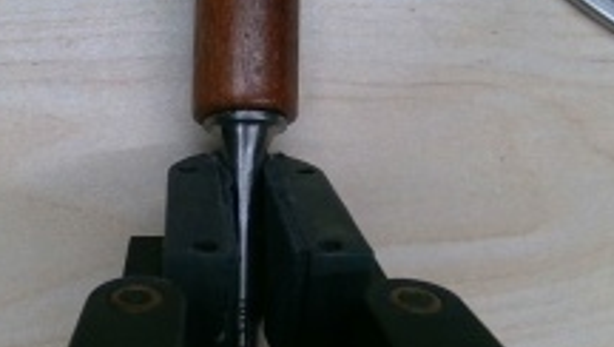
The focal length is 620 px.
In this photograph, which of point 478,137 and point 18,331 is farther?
point 478,137

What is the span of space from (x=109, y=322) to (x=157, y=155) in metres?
0.051

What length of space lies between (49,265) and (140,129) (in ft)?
0.098

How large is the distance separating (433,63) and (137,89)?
5.6 cm

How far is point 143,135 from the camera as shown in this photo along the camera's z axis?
0.365 ft

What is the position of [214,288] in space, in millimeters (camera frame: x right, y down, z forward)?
(-12, 14, 76)

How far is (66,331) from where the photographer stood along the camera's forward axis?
103 millimetres

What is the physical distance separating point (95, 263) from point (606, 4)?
108mm

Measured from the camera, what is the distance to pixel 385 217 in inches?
4.63

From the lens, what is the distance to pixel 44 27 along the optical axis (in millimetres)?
111

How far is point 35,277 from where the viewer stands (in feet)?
0.339

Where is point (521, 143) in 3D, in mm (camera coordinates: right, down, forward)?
(39, -5, 125)

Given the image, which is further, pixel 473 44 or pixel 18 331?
pixel 473 44

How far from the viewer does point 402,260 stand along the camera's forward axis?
4.60 inches

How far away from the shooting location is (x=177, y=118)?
0.370ft

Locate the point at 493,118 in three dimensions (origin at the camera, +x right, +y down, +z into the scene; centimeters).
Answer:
(3.4, -1.0, 12.4)

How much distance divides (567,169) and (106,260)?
8.7 cm

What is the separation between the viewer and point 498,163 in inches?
4.85

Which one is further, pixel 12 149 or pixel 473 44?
pixel 473 44

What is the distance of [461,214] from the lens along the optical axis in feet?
0.395

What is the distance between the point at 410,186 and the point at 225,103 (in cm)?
4.4
